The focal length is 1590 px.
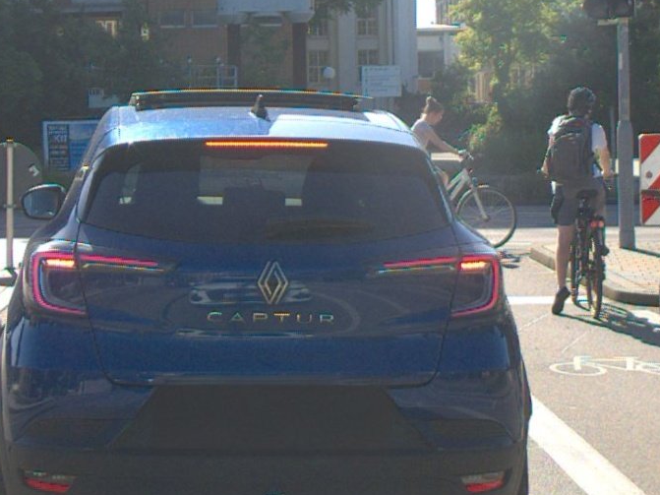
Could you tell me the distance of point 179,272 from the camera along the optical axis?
4.87 metres

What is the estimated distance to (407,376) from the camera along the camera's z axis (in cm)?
489

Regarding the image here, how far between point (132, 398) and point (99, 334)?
223 mm

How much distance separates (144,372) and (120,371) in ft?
0.27

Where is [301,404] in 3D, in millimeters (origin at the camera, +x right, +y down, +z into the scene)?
(-92, 466, 5007)

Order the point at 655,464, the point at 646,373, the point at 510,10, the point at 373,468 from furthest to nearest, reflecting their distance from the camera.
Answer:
1. the point at 510,10
2. the point at 646,373
3. the point at 655,464
4. the point at 373,468

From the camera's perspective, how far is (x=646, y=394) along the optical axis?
30.0 ft

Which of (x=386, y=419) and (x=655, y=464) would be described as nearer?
(x=386, y=419)

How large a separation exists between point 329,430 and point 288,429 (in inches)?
6.0

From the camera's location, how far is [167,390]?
4850 millimetres

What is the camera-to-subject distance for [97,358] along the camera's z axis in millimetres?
4854

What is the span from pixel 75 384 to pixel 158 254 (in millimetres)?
457

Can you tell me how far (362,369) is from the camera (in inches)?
193

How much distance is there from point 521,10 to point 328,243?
7261cm

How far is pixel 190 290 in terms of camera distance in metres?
4.87

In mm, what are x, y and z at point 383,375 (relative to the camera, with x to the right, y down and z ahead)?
(158, 367, 4858)

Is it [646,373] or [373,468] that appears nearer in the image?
[373,468]

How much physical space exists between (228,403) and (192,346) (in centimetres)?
20

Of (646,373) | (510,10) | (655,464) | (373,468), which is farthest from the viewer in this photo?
(510,10)

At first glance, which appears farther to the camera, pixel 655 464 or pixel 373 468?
pixel 655 464

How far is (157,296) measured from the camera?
4.90m

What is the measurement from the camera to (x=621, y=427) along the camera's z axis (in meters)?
8.09

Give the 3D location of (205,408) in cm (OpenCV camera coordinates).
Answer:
(-38, 47, 489)
